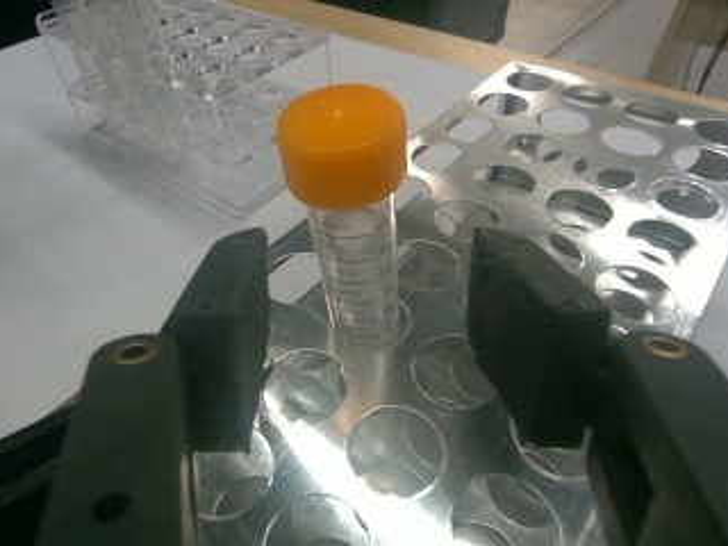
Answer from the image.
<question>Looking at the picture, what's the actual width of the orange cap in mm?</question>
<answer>19 millimeters</answer>
